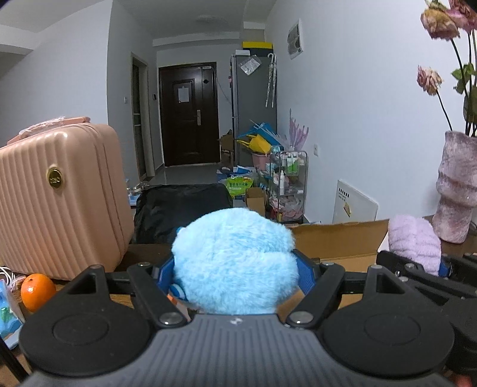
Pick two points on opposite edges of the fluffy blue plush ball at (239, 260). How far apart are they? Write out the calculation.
Actual size: about 7.1 cm
Edge pixels: (174, 263), (296, 259)
Size in pixels = sqrt((296 - 174)^2 + (263 - 259)^2) = 122 px
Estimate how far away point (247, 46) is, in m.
2.445
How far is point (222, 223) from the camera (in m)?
0.136
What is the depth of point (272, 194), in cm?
208.6
